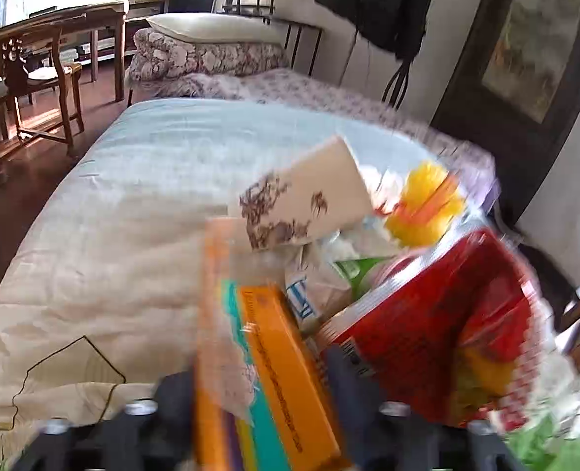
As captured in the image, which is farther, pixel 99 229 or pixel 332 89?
pixel 332 89

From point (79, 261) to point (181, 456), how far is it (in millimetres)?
142

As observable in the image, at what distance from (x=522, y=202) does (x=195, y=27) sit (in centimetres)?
167.9

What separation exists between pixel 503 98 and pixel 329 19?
1.108 m

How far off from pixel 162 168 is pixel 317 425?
23.2 centimetres

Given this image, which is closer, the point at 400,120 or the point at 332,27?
the point at 400,120

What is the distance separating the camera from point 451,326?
9.8 cm

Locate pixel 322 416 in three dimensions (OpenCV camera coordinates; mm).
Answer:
(10, 53, 78)

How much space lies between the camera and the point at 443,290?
0.100 meters

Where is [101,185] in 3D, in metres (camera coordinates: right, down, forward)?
(-0.150, -0.045, 0.209)

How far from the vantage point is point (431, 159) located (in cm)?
41.7

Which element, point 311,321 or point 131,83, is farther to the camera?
point 131,83

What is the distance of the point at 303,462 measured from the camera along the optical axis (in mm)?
68

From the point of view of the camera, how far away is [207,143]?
0.288 meters

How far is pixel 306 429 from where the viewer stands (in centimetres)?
7.6

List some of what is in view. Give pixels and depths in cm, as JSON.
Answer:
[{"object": "bed", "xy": [96, 244], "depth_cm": 16.3}, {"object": "orange box", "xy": [269, 382], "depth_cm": 9.0}]

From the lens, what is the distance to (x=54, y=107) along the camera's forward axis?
158.2cm

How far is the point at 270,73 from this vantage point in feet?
4.761
